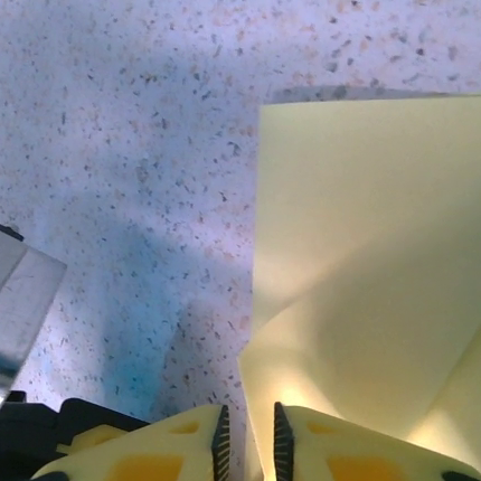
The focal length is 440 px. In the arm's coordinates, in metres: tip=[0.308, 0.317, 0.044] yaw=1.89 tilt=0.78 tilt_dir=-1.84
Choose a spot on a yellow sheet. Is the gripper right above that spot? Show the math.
Yellow sheet: pixel (402, 209)
Going straight down, the gripper lands at: (333, 384)
Offset right in the image ≈ 0.019 m
Offset up in the image ≈ 0.047 m
Image right, in the arm's axes = (cos(yaw), sin(yaw)) = (cos(1.89), sin(1.89)) = (-0.314, 0.949)
Image up, in the arm's axes = (-sin(yaw), cos(yaw)) = (-0.949, -0.314)
Move = offset right * image right + offset up * image up = 0.019 * (-0.314, 0.949) + 0.047 * (-0.949, -0.314) = (-0.051, 0.003) m
Target = tip + move = (0.308, 0.317) + (-0.051, 0.003) = (0.257, 0.320) m
Distance to move = sqrt((-0.051)^2 + 0.003^2) = 0.051 m
Lined up (within 0.02 m)? 0.051 >= 0.02, so no
